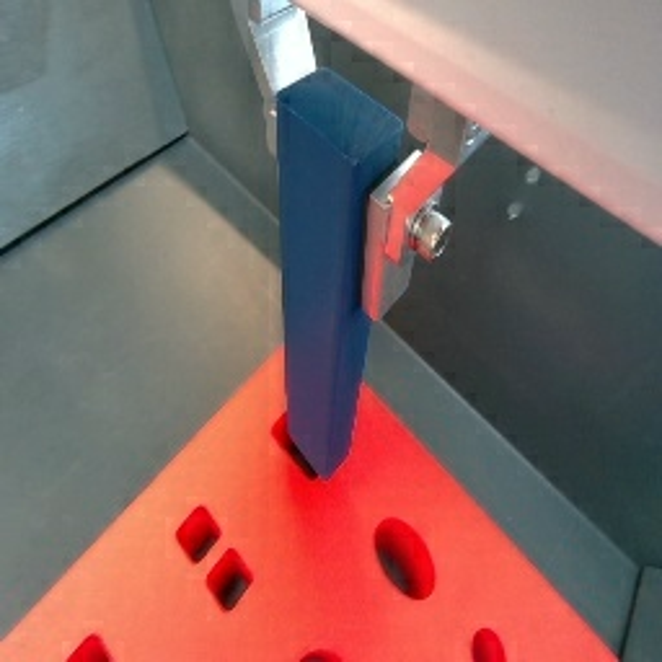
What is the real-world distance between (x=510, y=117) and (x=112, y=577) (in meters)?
0.225

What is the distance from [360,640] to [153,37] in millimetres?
442

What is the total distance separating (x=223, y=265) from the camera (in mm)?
360

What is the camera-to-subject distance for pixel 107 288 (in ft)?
1.101

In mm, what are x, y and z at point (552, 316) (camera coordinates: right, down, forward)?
(153, -7, 268)

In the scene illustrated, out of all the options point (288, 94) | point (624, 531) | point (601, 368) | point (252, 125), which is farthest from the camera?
point (252, 125)

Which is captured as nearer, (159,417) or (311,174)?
(311,174)

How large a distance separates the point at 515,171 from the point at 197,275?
0.835 ft

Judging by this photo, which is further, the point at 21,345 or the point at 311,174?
the point at 21,345

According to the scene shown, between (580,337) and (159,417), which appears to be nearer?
(580,337)

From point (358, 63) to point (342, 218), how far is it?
0.201 metres

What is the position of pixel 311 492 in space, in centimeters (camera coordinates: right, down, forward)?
(-0.7, 6.9, 23.1)

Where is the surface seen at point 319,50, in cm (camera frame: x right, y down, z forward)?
(-0.3, -15.8, 30.2)

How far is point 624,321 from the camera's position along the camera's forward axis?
242 millimetres

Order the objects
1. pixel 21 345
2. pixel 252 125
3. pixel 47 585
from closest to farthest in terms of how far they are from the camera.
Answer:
pixel 47 585 < pixel 21 345 < pixel 252 125

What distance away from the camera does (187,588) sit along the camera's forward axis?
0.202 m

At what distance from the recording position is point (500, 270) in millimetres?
280

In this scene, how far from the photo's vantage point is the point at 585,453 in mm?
281

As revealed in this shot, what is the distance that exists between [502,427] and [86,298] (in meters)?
0.344

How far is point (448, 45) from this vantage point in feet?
0.237

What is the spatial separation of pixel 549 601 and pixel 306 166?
21.8 cm

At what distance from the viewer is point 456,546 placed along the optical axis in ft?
0.741

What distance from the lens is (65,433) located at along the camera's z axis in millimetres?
280
